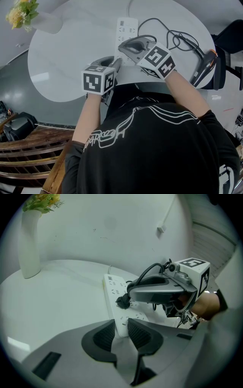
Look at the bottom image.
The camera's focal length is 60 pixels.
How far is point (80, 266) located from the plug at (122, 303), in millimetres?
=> approximately 276 millimetres
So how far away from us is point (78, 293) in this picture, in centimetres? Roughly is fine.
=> approximately 14 centimetres
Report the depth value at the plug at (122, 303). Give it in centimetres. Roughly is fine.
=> approximately 14 centimetres
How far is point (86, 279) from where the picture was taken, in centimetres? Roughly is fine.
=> approximately 20 centimetres
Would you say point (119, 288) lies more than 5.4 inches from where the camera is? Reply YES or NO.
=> YES
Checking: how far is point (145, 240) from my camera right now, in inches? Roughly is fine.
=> approximately 15 inches
